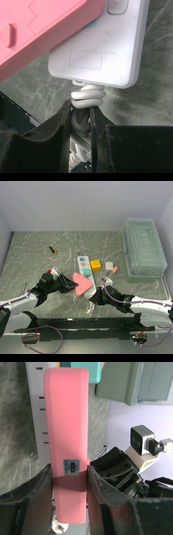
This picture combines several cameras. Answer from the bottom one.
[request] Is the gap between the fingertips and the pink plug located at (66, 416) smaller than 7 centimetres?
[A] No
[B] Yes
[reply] B
